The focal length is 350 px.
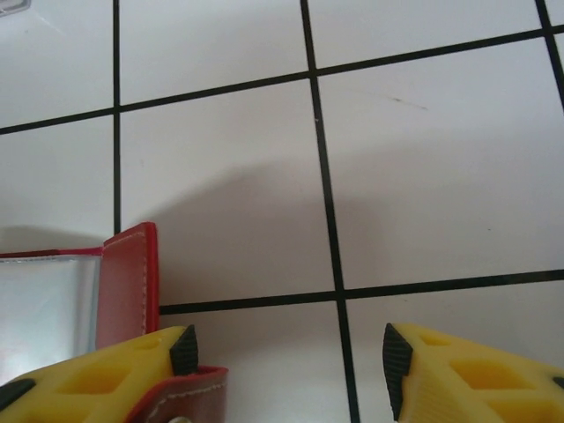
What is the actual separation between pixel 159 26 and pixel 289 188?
0.366 feet

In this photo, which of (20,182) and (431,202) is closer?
(431,202)

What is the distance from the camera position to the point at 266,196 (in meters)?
0.154

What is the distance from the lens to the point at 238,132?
16.1 cm

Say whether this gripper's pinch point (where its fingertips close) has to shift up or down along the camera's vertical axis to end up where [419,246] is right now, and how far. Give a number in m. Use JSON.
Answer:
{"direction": "up", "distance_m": 0.022}

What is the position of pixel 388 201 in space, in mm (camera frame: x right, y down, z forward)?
(44, -6, 145)

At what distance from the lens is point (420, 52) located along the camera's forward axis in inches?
6.03

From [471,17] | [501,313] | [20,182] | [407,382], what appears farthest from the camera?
[20,182]

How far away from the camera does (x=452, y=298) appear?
0.135m

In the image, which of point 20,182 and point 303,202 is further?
point 20,182

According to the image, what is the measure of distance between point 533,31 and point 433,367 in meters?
0.155

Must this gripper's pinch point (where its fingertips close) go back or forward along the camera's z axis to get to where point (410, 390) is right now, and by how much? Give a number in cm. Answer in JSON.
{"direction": "back", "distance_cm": 1.8}

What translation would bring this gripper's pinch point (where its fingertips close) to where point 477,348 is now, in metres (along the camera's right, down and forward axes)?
(0.040, -0.006, -0.020)

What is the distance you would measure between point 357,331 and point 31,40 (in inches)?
8.97

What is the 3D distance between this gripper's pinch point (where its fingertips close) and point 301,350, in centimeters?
5.2

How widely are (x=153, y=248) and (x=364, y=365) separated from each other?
91mm

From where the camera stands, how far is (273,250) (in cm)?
14.9

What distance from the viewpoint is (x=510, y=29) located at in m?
0.148

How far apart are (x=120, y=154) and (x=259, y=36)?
89mm

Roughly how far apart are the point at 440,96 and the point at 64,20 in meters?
0.200

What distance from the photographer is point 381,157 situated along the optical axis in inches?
5.84

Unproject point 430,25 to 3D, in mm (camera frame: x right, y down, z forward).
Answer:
(67, -85, 154)

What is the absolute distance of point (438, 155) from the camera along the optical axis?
5.69 inches

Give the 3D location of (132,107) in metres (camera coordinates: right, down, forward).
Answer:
(-0.075, -0.054, 0.173)

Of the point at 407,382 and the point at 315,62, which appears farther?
the point at 315,62

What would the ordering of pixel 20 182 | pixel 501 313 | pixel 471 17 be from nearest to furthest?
pixel 501 313 → pixel 471 17 → pixel 20 182

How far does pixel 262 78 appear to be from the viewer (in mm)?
164
